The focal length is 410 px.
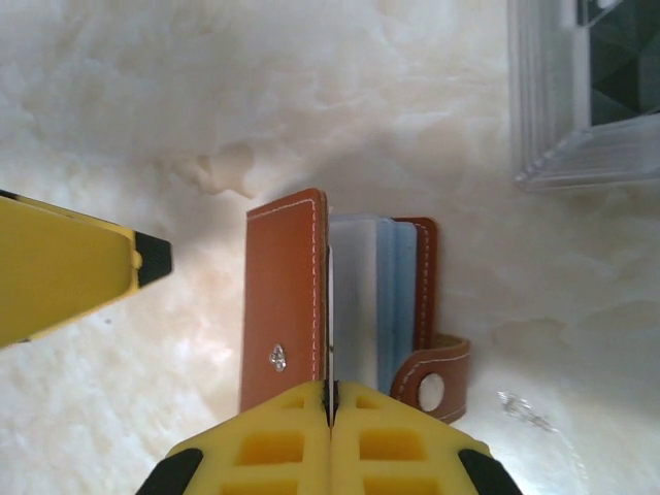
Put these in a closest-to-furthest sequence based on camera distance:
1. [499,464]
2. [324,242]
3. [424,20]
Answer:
[499,464]
[324,242]
[424,20]

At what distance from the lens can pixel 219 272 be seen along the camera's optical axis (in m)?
0.201

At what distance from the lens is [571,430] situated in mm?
122

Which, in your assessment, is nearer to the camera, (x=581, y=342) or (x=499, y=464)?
(x=499, y=464)

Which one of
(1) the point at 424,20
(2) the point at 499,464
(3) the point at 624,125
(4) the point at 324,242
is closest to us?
(2) the point at 499,464

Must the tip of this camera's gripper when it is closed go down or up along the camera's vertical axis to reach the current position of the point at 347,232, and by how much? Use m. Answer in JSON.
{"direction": "up", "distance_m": 0.041}

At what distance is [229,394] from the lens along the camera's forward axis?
0.194 m

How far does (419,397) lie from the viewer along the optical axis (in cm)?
11.4

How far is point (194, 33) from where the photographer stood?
0.710 ft

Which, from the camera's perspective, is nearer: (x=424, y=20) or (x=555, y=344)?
(x=555, y=344)

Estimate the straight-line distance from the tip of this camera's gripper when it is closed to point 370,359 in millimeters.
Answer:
28

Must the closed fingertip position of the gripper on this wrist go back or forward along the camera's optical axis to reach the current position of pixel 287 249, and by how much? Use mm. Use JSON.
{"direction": "forward", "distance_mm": 34}

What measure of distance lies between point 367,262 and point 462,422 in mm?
68

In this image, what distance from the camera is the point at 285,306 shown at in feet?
0.416

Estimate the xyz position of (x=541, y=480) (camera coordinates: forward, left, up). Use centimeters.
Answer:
(12.6, -6.6, -7.1)

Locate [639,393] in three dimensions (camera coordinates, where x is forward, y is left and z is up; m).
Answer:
(0.114, -0.088, -0.040)

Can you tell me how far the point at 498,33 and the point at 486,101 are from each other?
23 millimetres

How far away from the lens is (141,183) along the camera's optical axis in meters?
0.236

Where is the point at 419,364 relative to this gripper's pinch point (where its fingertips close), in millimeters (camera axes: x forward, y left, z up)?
(21, -24, 4)

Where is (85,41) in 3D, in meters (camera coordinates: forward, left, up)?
(0.274, 0.167, 0.143)

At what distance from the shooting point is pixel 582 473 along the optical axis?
4.73 inches

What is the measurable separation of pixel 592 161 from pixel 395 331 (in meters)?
0.075

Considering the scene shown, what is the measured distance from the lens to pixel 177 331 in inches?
8.47

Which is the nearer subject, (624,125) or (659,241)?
(624,125)

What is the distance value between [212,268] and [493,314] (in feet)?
0.435

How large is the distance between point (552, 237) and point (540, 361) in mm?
39
